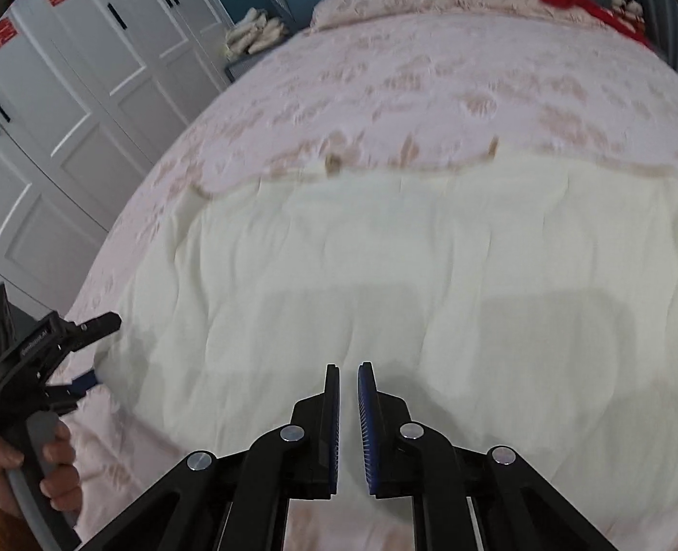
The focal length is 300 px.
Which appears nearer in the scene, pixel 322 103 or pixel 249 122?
pixel 322 103

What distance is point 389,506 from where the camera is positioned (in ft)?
0.454

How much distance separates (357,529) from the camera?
0.136m

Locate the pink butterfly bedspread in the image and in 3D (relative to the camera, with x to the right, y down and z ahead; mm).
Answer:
(391,87), at (87, -324, 433)

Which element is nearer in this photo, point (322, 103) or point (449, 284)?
point (449, 284)

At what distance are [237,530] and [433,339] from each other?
0.502ft

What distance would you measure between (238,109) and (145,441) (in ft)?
2.260

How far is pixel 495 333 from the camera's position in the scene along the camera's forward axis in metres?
0.159

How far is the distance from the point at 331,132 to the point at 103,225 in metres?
1.111

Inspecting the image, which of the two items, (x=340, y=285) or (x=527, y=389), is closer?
(x=527, y=389)

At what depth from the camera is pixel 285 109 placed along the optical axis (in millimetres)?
507

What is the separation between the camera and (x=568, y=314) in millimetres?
145

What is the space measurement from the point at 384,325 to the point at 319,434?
0.115 meters

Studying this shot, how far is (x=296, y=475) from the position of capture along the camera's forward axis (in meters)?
0.062

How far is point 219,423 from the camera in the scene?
0.184 meters

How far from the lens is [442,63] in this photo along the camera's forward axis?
449 millimetres

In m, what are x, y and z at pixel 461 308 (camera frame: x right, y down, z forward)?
(0.076, 0.020, 0.174)

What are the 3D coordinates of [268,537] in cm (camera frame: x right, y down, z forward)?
(-1.3, 4.8, 3.8)

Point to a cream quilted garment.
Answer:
(439, 246)
